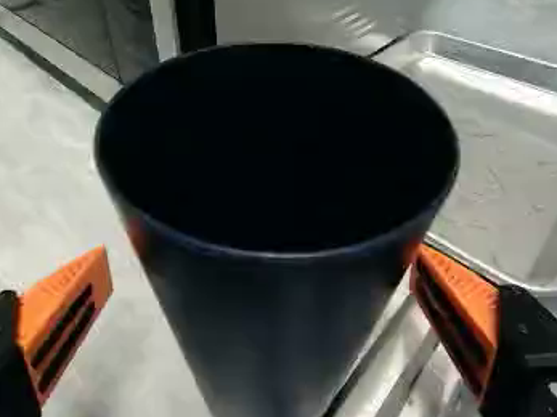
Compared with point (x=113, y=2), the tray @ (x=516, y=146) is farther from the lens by 120 millimetres.
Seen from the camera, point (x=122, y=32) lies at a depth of 247 millimetres.
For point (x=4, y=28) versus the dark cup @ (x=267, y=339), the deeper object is point (x=4, y=28).
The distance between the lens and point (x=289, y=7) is 268 millimetres.
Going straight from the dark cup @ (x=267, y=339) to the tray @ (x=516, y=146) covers 354 millimetres.
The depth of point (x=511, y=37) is 447 millimetres.
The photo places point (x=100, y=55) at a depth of 290 millimetres.
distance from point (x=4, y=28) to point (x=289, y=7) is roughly 366 millimetres
